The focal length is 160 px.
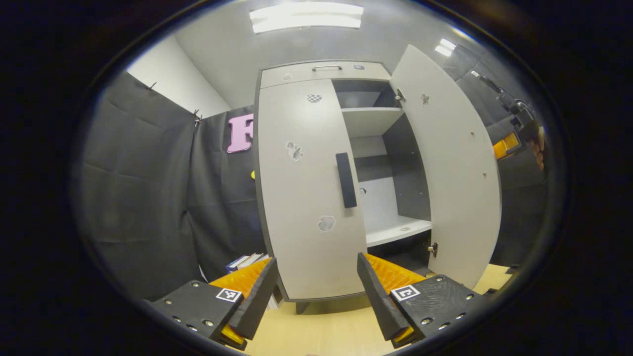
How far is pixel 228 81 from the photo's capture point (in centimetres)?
177.9

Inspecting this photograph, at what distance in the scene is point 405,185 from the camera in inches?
22.65

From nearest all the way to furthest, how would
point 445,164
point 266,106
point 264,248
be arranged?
point 445,164, point 266,106, point 264,248

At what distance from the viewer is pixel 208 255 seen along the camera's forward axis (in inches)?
32.18

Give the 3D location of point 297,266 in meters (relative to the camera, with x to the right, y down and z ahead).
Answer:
(-0.051, 0.273, 0.380)

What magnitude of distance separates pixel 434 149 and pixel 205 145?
1363 millimetres

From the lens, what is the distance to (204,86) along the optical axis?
1.509 meters

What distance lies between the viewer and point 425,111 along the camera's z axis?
0.332 meters

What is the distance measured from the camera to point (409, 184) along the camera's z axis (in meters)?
0.546

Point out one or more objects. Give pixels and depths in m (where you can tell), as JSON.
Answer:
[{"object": "light wooden floor", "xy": [326, 326]}, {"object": "top drawer", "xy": [326, 68], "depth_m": 0.475}, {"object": "shelves", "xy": [371, 121], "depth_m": 0.545}]

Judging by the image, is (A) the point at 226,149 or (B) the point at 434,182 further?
(A) the point at 226,149

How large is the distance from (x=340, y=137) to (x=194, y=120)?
1.333 m

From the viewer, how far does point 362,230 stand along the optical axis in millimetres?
387

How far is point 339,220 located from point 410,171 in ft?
1.191

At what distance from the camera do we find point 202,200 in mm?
884

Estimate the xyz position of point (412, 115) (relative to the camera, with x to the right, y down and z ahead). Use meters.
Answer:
(0.314, -0.238, 0.405)

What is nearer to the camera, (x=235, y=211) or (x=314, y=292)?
(x=314, y=292)

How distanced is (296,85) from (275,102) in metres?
0.109
